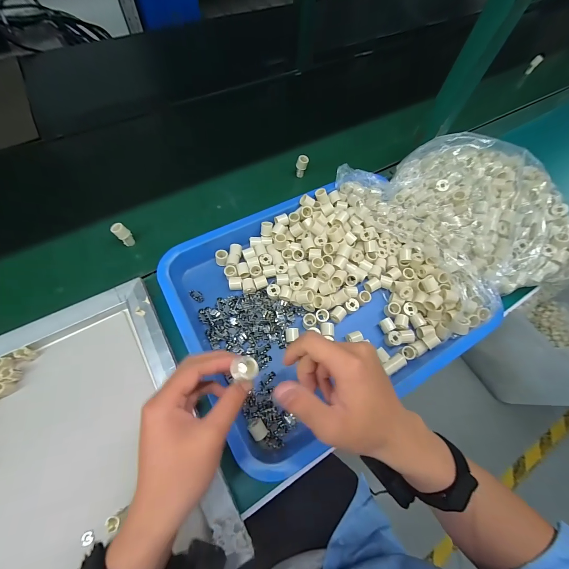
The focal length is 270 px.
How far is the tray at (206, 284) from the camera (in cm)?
40.9
